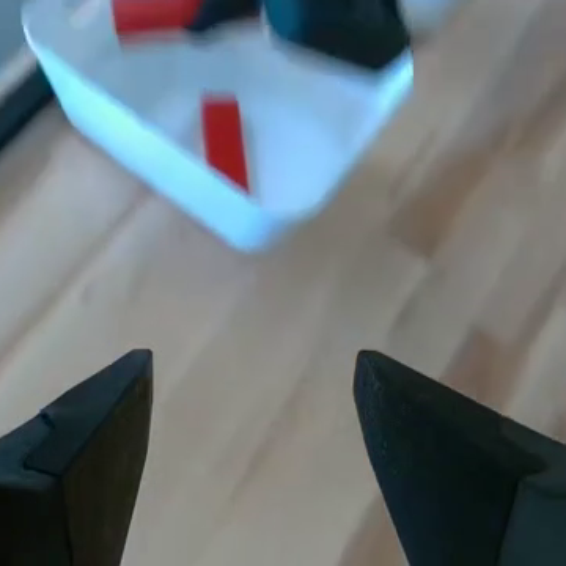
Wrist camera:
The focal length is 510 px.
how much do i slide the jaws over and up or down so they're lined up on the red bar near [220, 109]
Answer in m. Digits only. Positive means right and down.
[-0.008, -0.051]
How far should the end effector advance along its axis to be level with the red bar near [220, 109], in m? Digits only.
0.270
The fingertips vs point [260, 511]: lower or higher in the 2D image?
higher
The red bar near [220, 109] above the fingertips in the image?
yes
